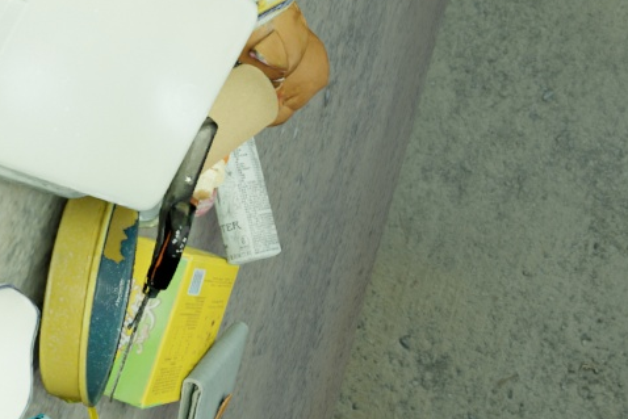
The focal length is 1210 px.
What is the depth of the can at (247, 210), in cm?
127.9
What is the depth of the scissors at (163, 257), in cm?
87.9
